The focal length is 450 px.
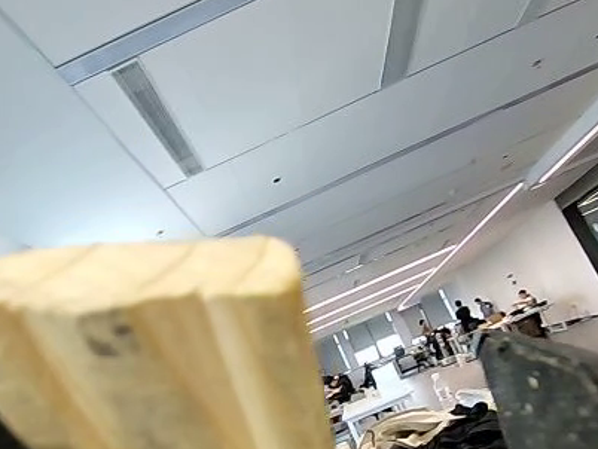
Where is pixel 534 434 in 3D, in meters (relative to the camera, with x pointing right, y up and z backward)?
(0.039, -0.035, -0.071)

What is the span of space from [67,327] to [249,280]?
0.02m

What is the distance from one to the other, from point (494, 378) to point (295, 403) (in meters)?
0.04

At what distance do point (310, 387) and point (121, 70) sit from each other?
213.7 cm

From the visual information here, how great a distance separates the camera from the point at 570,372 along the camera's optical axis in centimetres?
6.8

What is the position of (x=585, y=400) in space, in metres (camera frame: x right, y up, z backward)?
(0.042, -0.026, -0.064)

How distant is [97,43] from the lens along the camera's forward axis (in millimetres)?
1834

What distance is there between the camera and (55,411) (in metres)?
0.06

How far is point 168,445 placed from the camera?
6.2 centimetres

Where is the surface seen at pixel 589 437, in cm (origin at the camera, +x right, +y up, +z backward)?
(4.1, -3.0, -6.1)

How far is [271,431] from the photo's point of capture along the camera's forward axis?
0.06 m

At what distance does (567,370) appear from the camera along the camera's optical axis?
0.225ft

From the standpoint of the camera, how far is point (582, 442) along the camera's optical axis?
0.203 ft

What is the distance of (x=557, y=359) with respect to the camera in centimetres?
7.1

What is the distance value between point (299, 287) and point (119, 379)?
0.03 m

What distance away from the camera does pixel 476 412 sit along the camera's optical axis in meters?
1.32
